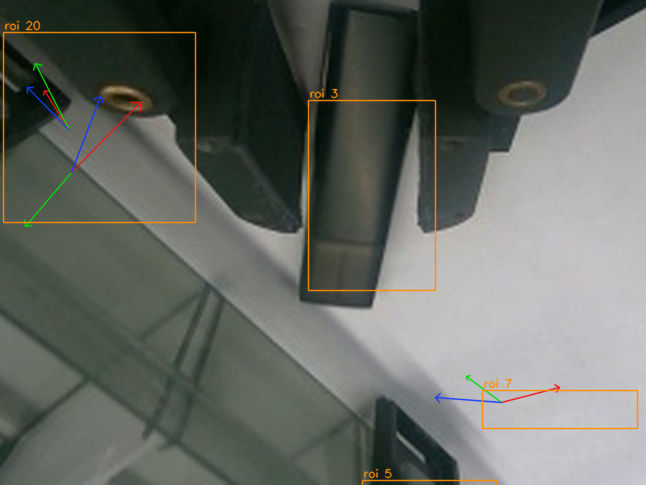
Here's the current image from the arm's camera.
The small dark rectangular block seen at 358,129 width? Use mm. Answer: Roughly 15mm.
